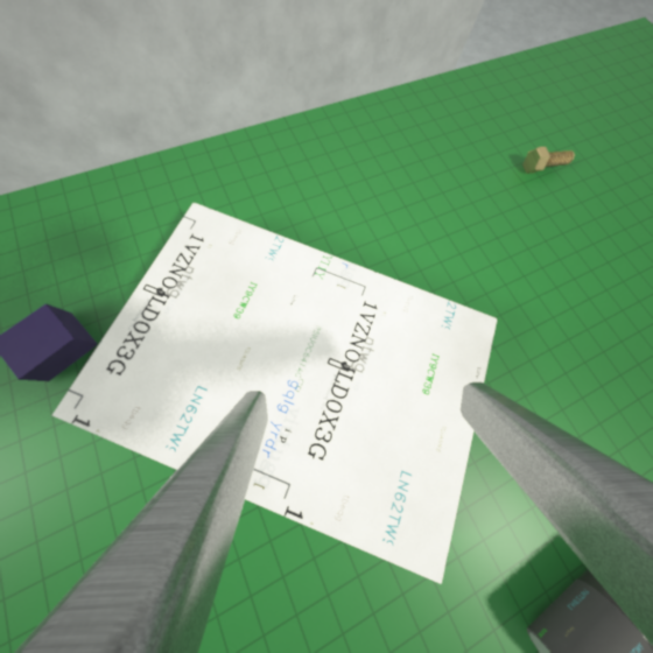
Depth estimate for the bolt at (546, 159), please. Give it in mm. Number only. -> 237
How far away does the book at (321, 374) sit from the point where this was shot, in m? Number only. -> 0.155
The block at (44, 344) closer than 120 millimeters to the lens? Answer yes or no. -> No
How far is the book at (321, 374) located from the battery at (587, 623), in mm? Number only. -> 193
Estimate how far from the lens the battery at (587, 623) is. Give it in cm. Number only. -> 13.7
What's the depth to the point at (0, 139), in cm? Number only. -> 38.2
